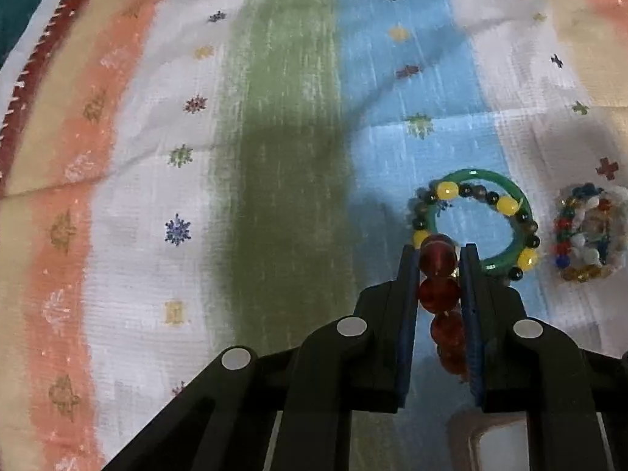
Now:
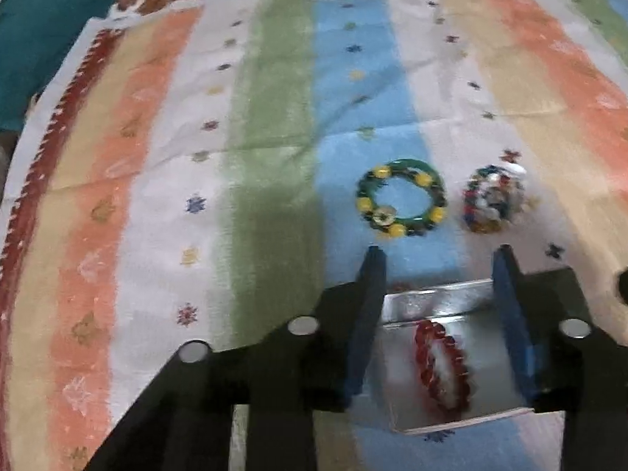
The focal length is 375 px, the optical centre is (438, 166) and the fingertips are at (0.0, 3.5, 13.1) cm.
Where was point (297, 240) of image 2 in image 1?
[325, 299]
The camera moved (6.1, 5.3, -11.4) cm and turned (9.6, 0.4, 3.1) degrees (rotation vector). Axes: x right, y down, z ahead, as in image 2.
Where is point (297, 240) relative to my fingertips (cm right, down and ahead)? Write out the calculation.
Match in image 1: (325, 299)
Lens distortion: noticeable, but triangulation still works here
Corrected for the turn = (325, 299) rotated by (-9.6, -0.4, -3.1) degrees = (323, 382)
Parallax in y = 382 - 240 = 142 px
Pixels from centre = 382 - 166 = 216 px
Depth = (focal length * move down - pixels from centre * move ahead) / parallax = (375 * 5.3 - 216 * (-11.4)) / 142 = (1987.5 - (-2462.4)) / 142 = 4449.9 / 142 = 31.3 cm
Right of the camera ~ -12.6 cm
Down from the camera ~ 6.6 cm
From the fingertips = (right, down, depth) - fingertips = (-12.6, 6.6, 31.3) - (0.0, 3.5, 13.1) = (-12.6, 3.1, 18.2) cm
Between the fingers? no
